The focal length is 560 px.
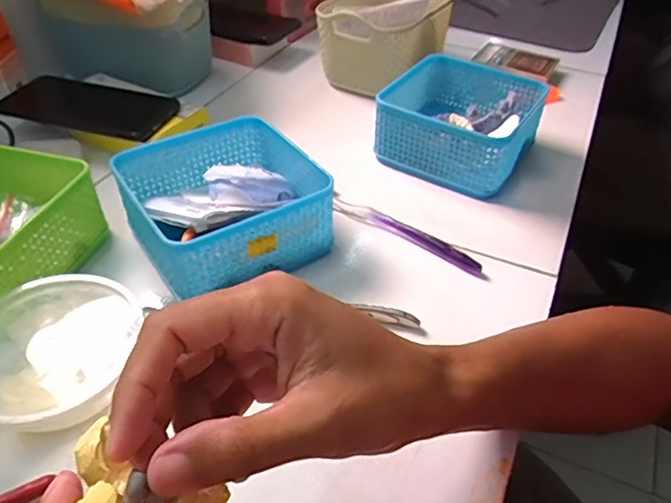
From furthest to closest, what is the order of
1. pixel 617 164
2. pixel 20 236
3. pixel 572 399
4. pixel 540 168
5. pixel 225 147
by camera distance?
pixel 617 164 → pixel 540 168 → pixel 225 147 → pixel 20 236 → pixel 572 399

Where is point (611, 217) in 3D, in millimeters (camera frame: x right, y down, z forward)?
(469, -58, 931)

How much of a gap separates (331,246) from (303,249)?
2.9cm

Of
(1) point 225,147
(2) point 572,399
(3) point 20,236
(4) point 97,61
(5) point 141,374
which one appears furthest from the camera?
(4) point 97,61

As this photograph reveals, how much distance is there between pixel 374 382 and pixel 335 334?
2.2 centimetres

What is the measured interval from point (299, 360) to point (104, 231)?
0.30m

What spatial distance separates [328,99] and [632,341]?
1.428 ft

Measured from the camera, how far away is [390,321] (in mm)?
384

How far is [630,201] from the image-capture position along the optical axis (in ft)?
3.00

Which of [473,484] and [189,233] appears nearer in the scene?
[473,484]

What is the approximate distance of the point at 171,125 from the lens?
1.694 feet

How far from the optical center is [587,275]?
135.5 centimetres

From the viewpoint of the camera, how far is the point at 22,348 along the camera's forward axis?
0.33m

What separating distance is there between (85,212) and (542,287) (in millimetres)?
351

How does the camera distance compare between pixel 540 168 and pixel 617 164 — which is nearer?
pixel 540 168

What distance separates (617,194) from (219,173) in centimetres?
74.3

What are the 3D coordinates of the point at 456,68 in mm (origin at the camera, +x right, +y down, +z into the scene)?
(125, -188, 567)

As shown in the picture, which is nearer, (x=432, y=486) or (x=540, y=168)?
(x=432, y=486)

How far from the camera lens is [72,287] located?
1.175 ft

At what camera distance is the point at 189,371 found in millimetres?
217

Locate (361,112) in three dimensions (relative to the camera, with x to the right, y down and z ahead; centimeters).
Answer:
(3.0, -15.6, 62.5)

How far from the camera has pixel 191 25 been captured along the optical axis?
1.957ft

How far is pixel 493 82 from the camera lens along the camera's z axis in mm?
554
